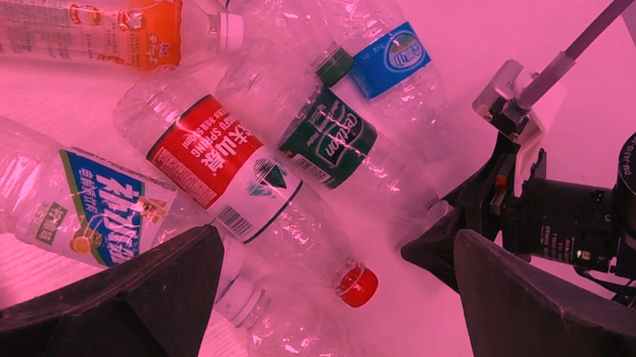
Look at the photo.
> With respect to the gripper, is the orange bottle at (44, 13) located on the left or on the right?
That's left.
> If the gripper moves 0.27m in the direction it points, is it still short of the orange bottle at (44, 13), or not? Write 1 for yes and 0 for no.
0
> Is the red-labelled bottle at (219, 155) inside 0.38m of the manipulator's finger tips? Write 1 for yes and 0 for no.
1
